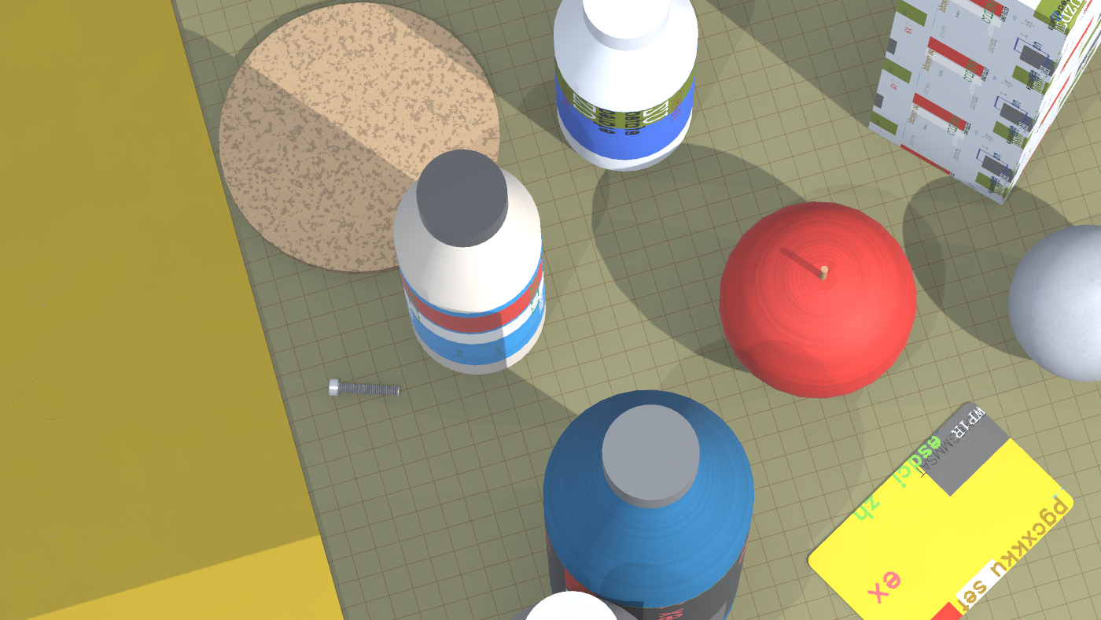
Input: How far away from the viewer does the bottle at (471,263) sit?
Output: 121 cm
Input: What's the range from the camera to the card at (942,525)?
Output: 131 cm
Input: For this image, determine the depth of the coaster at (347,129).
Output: 135 cm
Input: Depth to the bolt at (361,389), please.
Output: 132 cm
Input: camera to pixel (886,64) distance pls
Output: 127 cm
